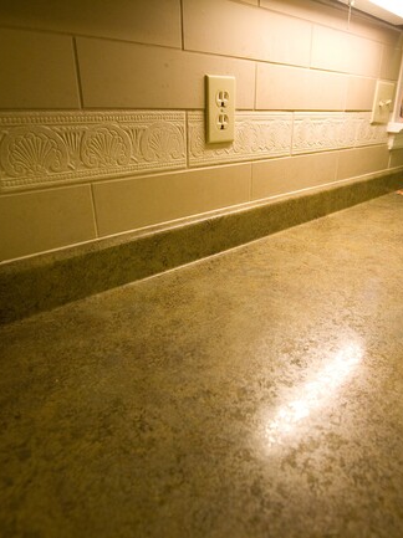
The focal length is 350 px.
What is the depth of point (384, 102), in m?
1.081
